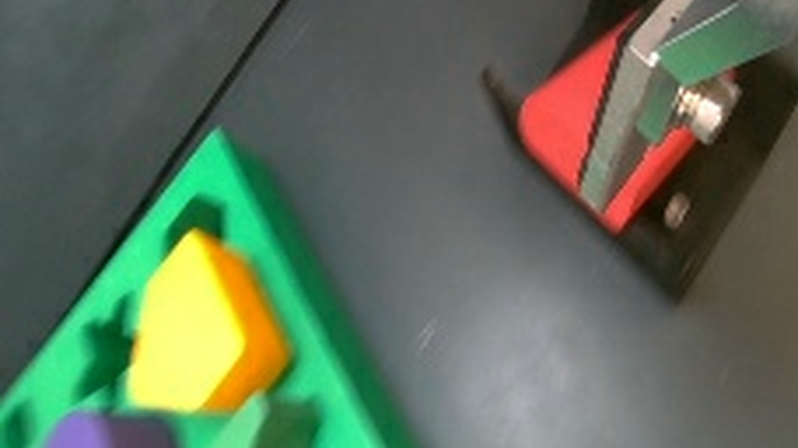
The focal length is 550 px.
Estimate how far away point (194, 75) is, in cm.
42.7
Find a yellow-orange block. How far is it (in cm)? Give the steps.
Pixel: (211, 337)
Edge pixels: (141, 322), (274, 322)
Size in pixels = 274 - 141 = 133 px
True size ≈ 6.6 cm
Distance = focal length * true size / size in pixels = 550 * 6.6 / 133 = 27.3 cm
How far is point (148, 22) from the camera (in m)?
0.412
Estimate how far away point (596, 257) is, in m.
0.312
